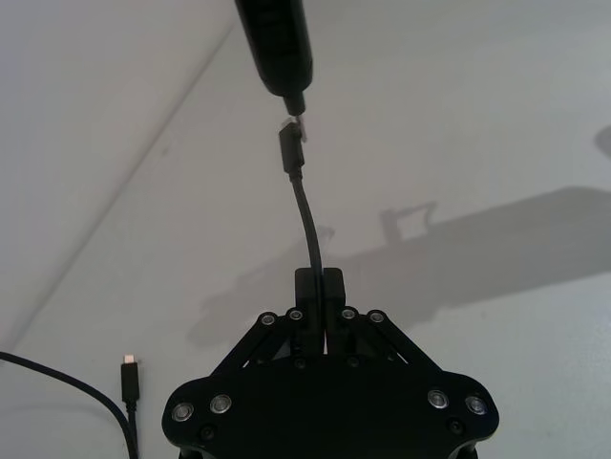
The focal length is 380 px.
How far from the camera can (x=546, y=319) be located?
218 millimetres

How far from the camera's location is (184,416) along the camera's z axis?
99 millimetres

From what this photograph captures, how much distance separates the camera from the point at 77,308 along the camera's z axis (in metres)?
0.338

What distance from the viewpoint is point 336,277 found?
164 millimetres

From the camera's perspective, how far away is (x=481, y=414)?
3.91 inches

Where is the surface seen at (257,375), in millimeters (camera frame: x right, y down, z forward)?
(-14, 42, 110)

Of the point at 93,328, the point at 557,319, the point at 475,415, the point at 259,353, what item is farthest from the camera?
the point at 93,328

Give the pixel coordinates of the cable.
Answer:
(308, 216)

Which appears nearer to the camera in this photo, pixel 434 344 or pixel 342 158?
pixel 434 344

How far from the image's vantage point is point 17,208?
1.268 ft

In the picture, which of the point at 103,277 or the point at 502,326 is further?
the point at 103,277

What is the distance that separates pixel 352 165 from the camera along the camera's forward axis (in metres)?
0.339

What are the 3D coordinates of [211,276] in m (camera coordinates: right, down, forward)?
(-0.077, 0.038, 0.311)

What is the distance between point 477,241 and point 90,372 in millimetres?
311

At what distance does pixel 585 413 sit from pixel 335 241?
179 millimetres

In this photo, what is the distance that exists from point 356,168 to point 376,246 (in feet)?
0.285

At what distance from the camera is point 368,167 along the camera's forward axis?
332 mm

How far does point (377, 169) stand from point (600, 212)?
160mm
